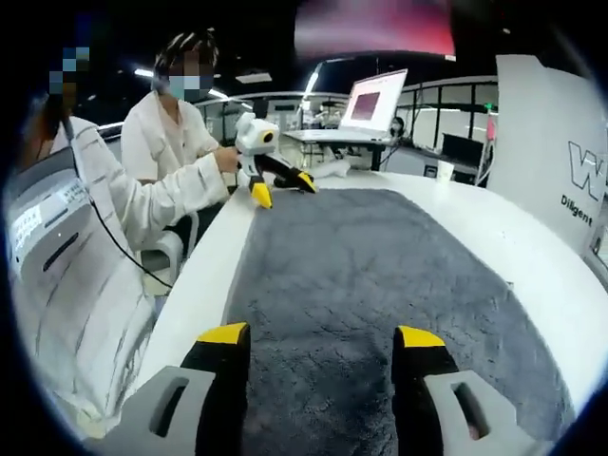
Question: Work out which of the surface at (276, 233) and the surface at (391, 322) is closer to the camera.
Options: the surface at (276, 233) | the surface at (391, 322)
Answer: the surface at (391, 322)

Question: Say which is more distant from the camera: the surface at (280, 334) or the surface at (463, 224).
Options: the surface at (463, 224) | the surface at (280, 334)
Answer: the surface at (463, 224)

Question: What depth would a depth sensor at the camera report for the surface at (472, 158)?
Options: 4.546 m | 2.250 m | 1.114 m
Answer: 2.250 m

Question: More than 0.2 m between the camera and the surface at (319, 234)?
Options: Yes | No
Answer: Yes

Question: What's the spatial distance between the surface at (280, 334) and the surface at (236, 226)?
Options: 0.205 m | 0.362 m
Answer: 0.205 m

Question: What's the distance between the surface at (463, 224) and the surface at (391, 322)?
Options: 0.325 m | 0.576 m
Answer: 0.325 m

Question: The surface at (319, 234) from the surface at (276, 233), distance?
Options: 0.126 m | 0.087 m | 0.060 m | 0.183 m
Answer: 0.060 m

